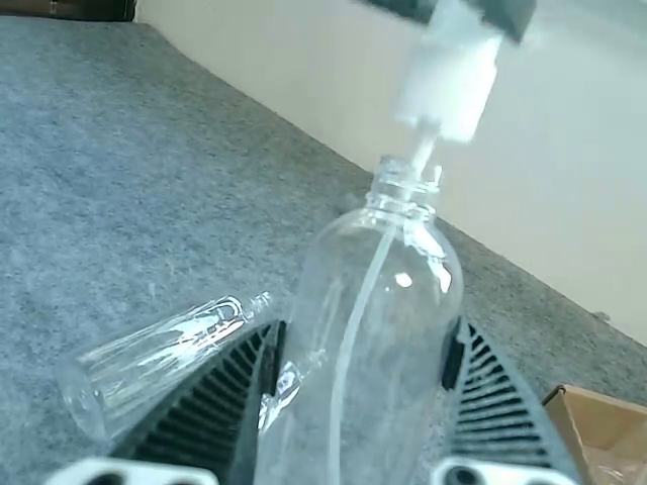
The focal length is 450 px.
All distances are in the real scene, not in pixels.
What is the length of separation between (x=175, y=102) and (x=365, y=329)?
0.44 meters

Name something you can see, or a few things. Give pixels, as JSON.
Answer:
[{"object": "uncapped clear bottle", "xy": [151, 355]}, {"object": "clear upright bottle", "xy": [377, 292]}]

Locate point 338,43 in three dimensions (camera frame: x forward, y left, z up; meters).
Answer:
(0.492, -0.003, 0.214)

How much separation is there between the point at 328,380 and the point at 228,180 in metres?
0.30

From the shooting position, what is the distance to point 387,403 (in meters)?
0.13

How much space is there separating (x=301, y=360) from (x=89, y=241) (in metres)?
0.21

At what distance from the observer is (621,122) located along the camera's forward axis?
1.213 ft

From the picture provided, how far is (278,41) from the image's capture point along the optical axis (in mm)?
533

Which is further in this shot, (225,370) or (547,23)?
(547,23)

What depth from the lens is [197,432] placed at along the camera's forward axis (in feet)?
0.29

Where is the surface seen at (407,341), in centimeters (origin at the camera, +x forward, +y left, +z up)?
(12.7, -2.0, -2.7)

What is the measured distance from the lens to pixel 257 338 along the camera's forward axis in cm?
12.2

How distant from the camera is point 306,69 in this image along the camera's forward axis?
52.3cm

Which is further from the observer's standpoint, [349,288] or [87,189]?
[87,189]

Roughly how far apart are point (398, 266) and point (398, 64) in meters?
0.39

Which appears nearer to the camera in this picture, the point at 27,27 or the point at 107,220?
the point at 107,220

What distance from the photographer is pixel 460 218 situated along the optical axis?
1.543ft

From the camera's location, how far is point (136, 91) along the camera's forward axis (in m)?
0.48
